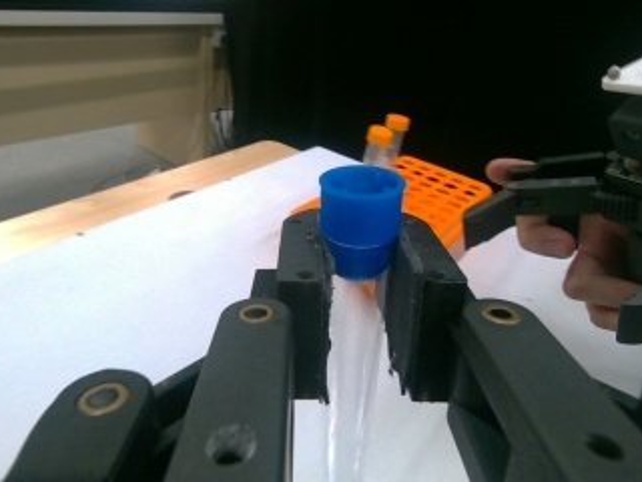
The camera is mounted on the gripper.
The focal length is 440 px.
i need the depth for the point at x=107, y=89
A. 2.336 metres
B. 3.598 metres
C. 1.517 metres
C
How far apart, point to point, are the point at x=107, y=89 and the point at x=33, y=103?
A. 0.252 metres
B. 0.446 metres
A
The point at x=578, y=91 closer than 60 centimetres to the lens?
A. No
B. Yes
A
